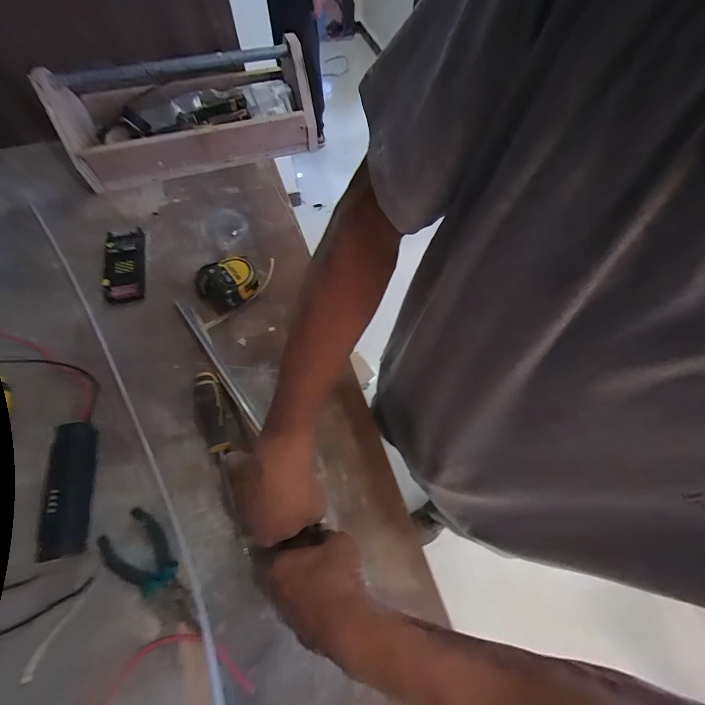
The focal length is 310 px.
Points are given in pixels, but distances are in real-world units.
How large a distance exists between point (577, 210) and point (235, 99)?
2.300 ft

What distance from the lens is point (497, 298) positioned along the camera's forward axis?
0.690ft

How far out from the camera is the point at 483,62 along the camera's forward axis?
16.9cm

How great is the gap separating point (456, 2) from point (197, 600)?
0.549m

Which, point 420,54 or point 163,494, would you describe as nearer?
point 420,54

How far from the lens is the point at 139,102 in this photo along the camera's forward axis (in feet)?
2.005

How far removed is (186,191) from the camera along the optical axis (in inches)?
23.86

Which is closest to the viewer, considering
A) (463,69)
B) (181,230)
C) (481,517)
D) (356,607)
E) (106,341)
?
(463,69)

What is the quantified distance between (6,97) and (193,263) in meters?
0.437

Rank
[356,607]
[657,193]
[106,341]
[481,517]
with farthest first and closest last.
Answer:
1. [106,341]
2. [481,517]
3. [356,607]
4. [657,193]

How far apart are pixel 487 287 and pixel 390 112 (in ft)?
0.492

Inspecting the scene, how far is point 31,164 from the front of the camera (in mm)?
565

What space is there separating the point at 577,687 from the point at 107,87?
985 millimetres

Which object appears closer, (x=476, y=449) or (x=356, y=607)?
(x=356, y=607)

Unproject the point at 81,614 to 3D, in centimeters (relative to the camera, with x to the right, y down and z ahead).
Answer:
(-28.7, 27.8, 32.8)

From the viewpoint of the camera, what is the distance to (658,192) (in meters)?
0.129

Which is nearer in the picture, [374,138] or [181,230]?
[374,138]

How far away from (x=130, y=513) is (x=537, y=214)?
485 mm

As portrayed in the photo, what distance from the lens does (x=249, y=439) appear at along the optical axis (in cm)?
39.9

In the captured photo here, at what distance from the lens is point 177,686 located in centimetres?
31.1

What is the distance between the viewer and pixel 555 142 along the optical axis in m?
0.153

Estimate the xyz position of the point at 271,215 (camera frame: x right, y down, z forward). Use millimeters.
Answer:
(-152, -258, 582)

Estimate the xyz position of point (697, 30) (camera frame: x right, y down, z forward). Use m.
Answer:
(0.126, -0.118, 0.113)
